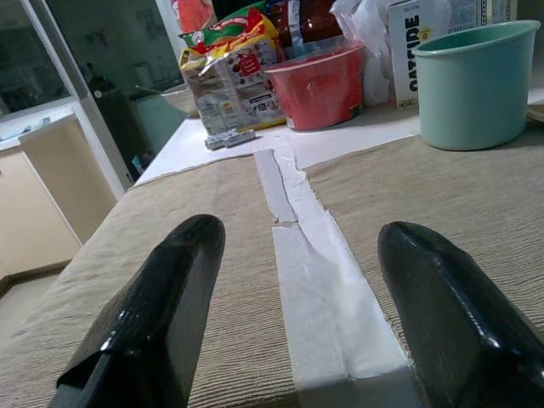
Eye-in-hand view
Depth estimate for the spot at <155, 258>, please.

2.9 inches

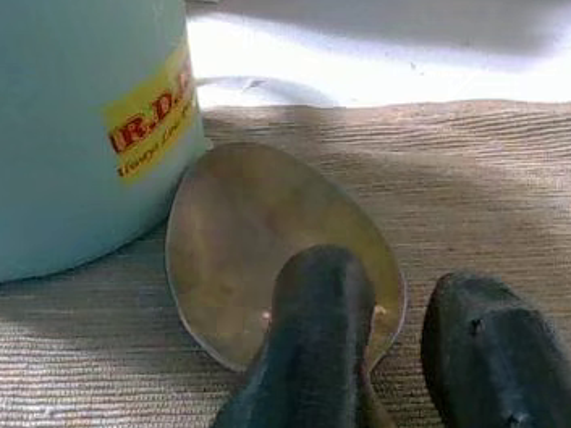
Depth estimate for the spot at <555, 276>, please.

4.5 inches

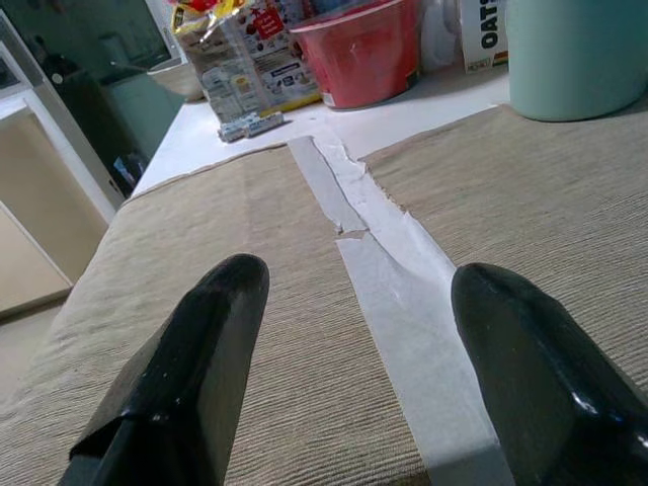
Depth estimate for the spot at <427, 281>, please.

6.8 inches

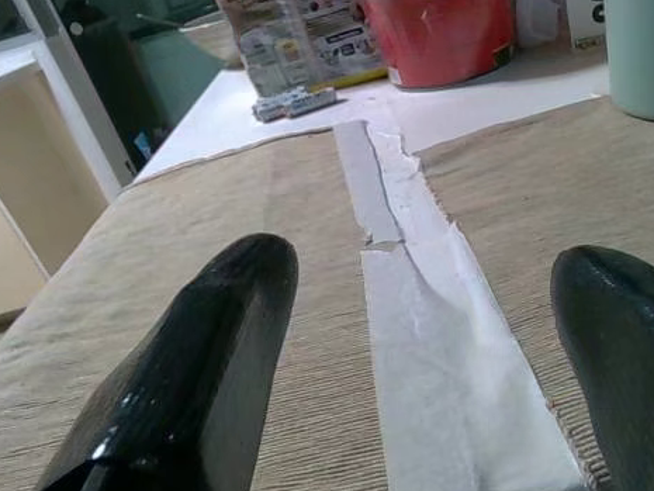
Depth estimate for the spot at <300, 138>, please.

15.6 inches

